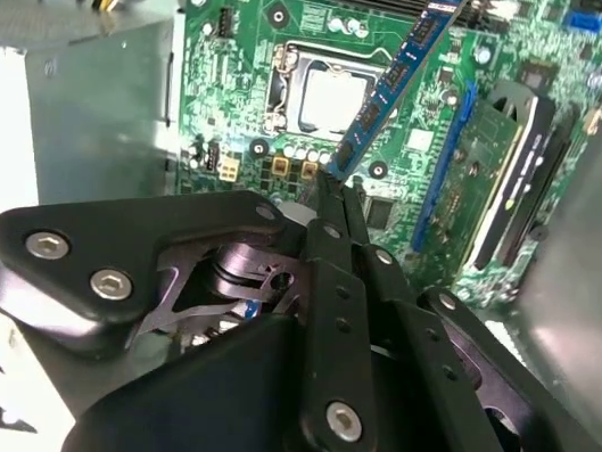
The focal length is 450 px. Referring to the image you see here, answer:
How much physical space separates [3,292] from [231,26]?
8.33 inches

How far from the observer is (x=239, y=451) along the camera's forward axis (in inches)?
2.42

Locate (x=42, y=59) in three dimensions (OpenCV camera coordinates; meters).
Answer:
(-0.074, -0.048, 0.128)

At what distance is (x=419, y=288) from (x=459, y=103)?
113mm

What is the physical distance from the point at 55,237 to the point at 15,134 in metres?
0.07

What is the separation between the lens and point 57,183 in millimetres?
149

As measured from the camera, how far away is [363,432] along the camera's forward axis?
65 mm

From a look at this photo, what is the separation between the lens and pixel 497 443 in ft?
0.24

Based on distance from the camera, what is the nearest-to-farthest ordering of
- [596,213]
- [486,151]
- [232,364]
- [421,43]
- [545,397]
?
[232,364]
[545,397]
[421,43]
[486,151]
[596,213]

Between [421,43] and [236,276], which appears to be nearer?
[236,276]

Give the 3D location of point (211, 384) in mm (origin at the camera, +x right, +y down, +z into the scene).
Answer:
(-14, 24, 69)

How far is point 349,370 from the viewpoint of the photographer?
0.07 meters

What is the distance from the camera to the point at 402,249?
0.31 meters

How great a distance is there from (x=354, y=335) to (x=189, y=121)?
21.8cm

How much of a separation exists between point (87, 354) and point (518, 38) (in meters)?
0.26

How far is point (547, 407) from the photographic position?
0.320ft

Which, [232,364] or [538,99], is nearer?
[232,364]

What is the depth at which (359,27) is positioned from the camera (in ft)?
0.79

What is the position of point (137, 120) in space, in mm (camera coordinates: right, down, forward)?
(-81, -52, 223)

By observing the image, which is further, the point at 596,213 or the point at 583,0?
the point at 596,213

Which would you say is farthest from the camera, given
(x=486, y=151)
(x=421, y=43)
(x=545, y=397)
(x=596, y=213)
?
(x=596, y=213)

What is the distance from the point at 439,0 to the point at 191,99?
5.77 inches

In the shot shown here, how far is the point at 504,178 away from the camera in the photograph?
209 millimetres
